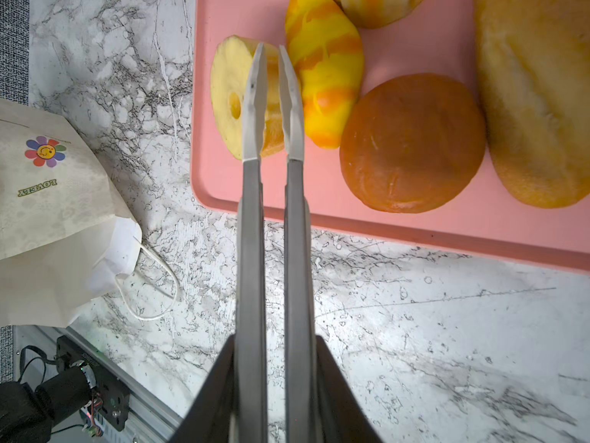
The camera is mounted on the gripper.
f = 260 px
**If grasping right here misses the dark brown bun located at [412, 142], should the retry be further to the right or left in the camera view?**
right

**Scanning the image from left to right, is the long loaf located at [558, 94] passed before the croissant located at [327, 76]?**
no

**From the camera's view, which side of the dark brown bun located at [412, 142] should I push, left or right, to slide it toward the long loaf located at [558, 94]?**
left

